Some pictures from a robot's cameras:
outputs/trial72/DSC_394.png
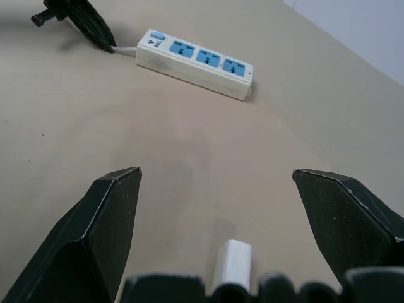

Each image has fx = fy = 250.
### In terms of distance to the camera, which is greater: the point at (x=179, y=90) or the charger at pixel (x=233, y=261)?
point at (x=179, y=90)

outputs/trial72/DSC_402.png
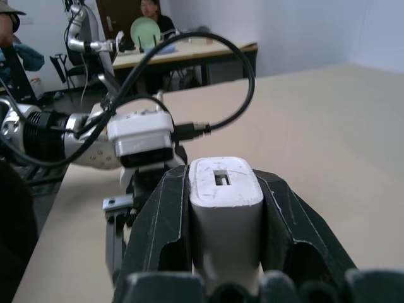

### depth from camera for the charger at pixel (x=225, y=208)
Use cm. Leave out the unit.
6.7

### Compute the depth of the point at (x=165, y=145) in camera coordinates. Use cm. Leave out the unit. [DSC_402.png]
17.7

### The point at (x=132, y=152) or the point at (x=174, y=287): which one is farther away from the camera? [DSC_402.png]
point at (x=132, y=152)

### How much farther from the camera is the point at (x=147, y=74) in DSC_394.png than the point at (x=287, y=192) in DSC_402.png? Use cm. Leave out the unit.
28.9

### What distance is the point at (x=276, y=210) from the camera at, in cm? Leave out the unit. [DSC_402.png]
6.7

